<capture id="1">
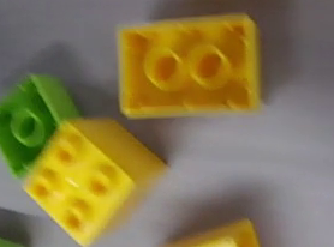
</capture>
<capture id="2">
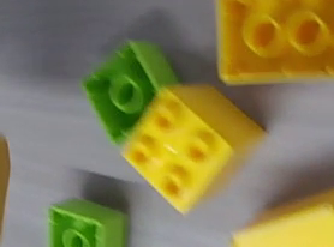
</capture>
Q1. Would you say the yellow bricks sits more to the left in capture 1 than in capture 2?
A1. yes

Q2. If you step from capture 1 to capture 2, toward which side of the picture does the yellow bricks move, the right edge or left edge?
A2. right edge

